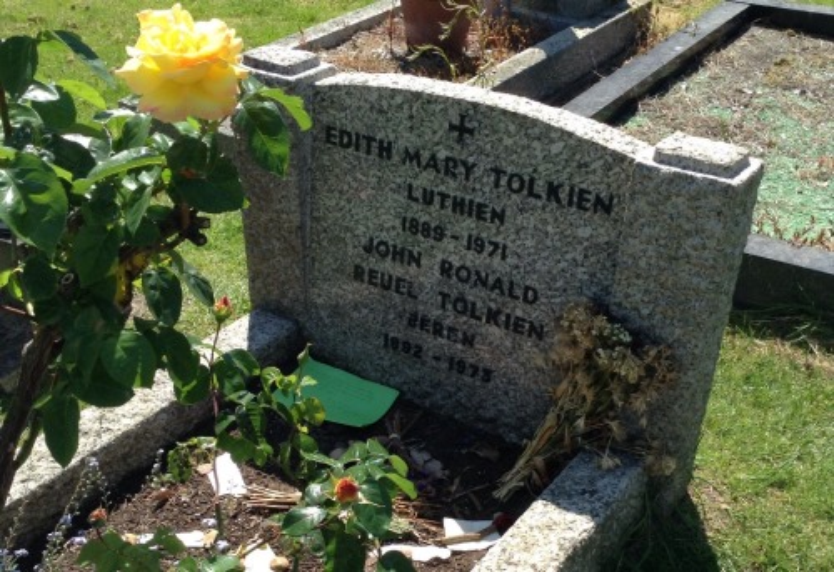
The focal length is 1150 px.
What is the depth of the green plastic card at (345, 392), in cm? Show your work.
Edge pixels: (302, 369), (394, 403)
Physical size ≈ 32.0 cm
Size in pixels = √((394 - 302)² + (403 - 369)²) = 98 px
Distance from the camera = focal length · physical size / size in pixels = 1150 · 32.0 / 98 = 375.5 cm
